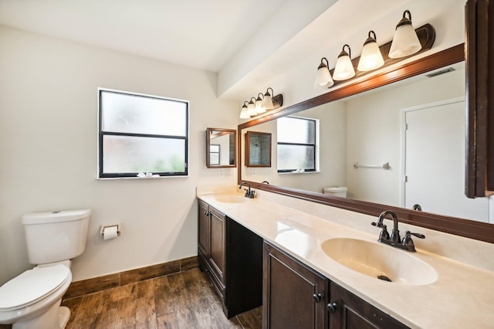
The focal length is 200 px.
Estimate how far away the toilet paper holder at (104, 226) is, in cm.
212.7
